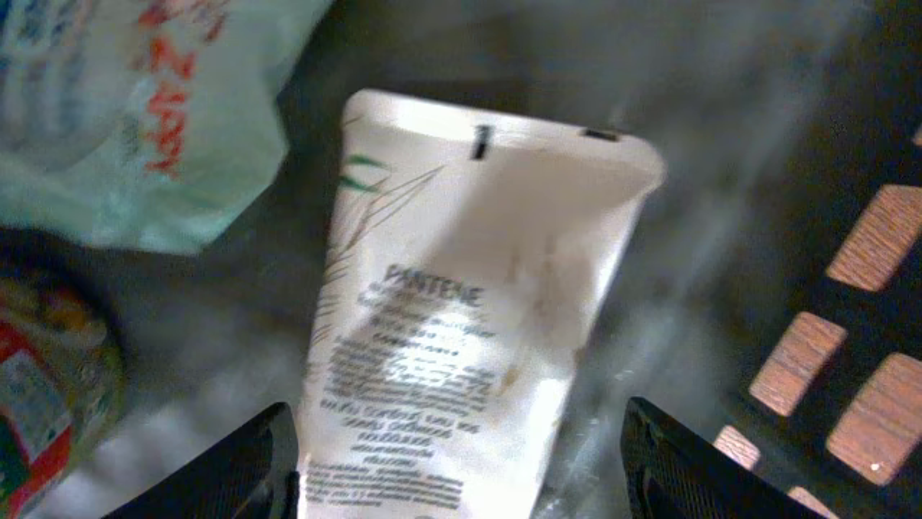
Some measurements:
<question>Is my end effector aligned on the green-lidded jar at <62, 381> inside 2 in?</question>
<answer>no</answer>
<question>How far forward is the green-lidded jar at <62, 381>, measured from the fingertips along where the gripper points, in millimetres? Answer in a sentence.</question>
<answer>Counting only the direction the gripper points, the green-lidded jar at <62, 381> is ahead of the jaw tips by 18 mm.</answer>
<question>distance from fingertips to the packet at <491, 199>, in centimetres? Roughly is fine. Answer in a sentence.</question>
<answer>Measured at the fingertips, my distance to the packet at <491, 199> is 5 cm.</answer>
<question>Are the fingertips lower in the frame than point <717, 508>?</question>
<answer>No.</answer>
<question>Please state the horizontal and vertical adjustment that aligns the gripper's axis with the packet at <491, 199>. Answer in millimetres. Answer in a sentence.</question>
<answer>The alignment correction needed for the packet at <491, 199> in the end effector's frame is 8 mm right and 36 mm up.</answer>
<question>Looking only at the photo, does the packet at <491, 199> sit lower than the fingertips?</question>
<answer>No.</answer>
